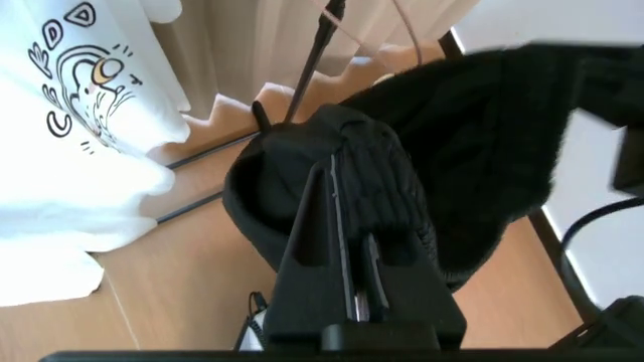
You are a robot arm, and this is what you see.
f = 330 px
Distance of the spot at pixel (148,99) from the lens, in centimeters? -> 59.9cm.
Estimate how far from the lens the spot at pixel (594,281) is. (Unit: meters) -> 1.350m.
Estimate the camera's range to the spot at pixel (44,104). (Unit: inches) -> 13.2in.
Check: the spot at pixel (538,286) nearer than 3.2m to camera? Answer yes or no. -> Yes.
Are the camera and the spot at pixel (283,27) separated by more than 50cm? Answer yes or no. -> Yes.
